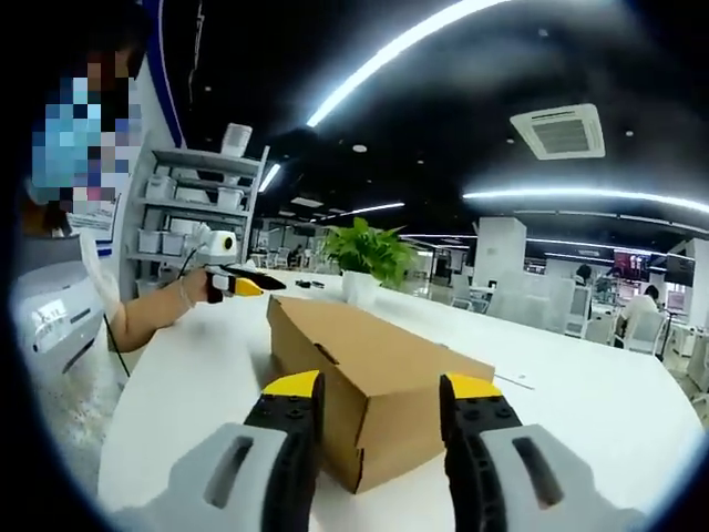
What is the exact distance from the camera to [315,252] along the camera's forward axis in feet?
18.82

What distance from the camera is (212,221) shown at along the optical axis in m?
2.34

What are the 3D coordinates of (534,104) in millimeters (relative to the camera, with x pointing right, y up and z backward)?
(1565, 1612, -1421)

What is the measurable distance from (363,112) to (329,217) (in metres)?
3.65

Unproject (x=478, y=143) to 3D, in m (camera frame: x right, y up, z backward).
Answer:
(1.333, 1.620, -2.455)

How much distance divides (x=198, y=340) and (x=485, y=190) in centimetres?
445.3

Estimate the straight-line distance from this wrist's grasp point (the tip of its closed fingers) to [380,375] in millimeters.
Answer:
31

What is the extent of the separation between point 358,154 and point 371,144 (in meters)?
0.41

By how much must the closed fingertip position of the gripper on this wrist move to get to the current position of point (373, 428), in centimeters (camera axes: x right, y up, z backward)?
(-1.1, -4.3, 0.7)

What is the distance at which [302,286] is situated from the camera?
3.810 feet

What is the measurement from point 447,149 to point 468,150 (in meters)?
0.30

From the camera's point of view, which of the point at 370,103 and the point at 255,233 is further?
the point at 255,233

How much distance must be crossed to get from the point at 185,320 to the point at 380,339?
0.44m

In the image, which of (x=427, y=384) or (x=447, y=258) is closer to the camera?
(x=427, y=384)

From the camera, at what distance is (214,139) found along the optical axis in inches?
111.84

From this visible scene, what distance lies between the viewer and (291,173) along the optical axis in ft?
14.44

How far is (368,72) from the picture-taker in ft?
4.99

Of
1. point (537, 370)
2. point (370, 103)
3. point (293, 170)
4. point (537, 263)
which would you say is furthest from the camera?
point (537, 263)

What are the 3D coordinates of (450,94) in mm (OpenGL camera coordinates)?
(764, 1751, -1751)

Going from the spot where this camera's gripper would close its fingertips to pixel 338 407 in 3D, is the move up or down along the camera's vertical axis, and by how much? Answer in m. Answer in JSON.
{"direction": "down", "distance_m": 0.040}

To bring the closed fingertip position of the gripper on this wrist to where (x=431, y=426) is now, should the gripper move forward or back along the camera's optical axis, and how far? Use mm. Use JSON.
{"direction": "forward", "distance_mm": 22}

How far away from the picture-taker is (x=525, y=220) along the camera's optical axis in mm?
4690

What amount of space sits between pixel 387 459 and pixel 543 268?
21.530 ft

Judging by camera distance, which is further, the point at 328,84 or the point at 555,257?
the point at 555,257

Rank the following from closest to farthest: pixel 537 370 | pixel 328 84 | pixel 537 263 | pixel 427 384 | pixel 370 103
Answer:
pixel 427 384 < pixel 537 370 < pixel 328 84 < pixel 370 103 < pixel 537 263

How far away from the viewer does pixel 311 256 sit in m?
5.70

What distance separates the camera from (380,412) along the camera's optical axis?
12.2cm
